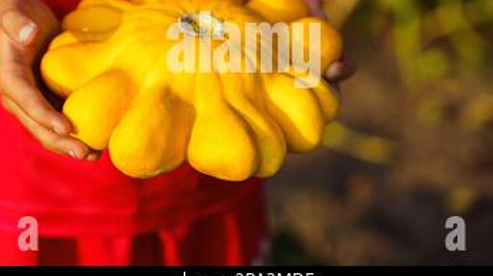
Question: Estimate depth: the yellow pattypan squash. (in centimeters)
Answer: 96.1 cm

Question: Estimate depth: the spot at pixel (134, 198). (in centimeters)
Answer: 107.4 cm

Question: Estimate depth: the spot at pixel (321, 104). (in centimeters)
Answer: 99.6 cm

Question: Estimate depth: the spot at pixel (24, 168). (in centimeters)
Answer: 106.3 cm

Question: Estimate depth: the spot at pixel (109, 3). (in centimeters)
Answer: 103.3 cm

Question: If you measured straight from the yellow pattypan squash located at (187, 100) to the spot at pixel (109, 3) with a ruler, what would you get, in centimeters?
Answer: 12.1 cm

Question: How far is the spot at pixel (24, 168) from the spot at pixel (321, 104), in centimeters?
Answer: 24.6 cm

